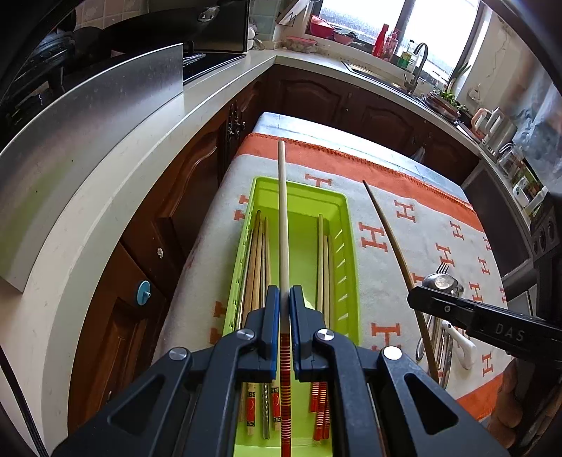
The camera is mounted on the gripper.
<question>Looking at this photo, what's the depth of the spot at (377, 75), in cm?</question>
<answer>90.7cm.</answer>
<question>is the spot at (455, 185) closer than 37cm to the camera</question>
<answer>No.</answer>
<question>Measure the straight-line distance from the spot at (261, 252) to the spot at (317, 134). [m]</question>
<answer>0.337m.</answer>
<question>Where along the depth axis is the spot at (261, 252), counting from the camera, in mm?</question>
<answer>241mm.</answer>
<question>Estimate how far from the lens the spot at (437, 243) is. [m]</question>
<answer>0.325m.</answer>
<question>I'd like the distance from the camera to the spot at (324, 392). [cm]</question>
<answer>16.7cm.</answer>
